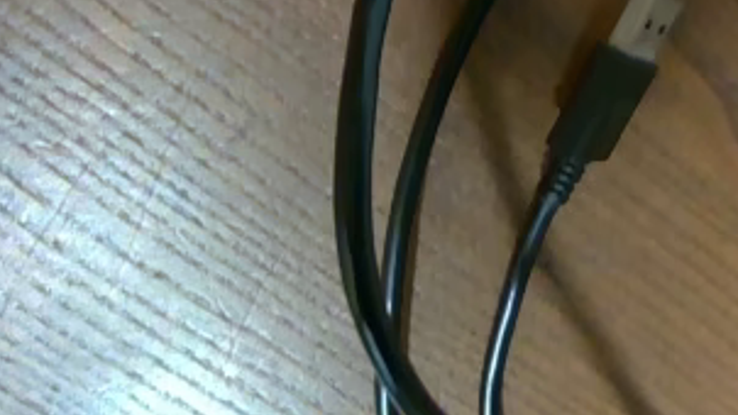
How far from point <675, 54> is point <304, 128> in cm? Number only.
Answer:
7.1
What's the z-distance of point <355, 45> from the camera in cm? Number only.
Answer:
14.0
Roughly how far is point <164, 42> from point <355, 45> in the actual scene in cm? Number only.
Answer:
3.2
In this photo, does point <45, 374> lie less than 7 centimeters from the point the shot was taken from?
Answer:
no
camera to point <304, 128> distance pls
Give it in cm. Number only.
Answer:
14.8
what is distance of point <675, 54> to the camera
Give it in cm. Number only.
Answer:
14.4
